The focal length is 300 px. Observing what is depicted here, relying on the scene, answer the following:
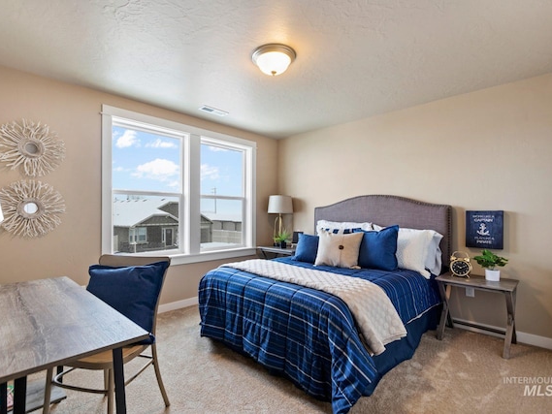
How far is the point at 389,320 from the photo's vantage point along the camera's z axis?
2.15m

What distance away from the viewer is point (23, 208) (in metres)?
2.60

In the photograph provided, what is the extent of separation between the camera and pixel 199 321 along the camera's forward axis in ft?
10.8

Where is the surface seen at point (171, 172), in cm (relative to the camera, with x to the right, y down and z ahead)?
(-133, -44, 382)

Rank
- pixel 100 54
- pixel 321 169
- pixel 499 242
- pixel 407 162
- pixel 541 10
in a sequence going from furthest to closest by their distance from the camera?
pixel 321 169
pixel 407 162
pixel 499 242
pixel 100 54
pixel 541 10

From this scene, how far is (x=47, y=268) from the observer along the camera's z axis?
2756 mm

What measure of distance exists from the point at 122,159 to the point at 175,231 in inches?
41.7

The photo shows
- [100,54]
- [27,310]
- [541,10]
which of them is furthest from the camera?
[100,54]

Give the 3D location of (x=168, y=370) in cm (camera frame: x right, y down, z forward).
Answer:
(-82, 124, 229)

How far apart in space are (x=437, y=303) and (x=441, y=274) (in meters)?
0.29

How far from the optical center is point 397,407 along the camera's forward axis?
6.21 feet

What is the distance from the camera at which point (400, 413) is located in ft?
6.04

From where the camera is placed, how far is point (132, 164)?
3.49 meters

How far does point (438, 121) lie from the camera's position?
3409 mm

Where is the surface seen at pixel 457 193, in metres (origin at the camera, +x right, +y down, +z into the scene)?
(1.91, -0.14, 3.27)

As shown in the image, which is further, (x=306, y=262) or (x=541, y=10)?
(x=306, y=262)

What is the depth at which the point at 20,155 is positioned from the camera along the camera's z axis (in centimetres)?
259

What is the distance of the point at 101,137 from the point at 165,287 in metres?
1.83

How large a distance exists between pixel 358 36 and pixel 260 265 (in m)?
2.04

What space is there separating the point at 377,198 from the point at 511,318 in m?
1.73

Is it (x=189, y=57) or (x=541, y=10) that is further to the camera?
(x=189, y=57)

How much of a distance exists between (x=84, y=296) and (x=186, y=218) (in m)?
2.27

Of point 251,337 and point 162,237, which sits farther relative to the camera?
point 162,237
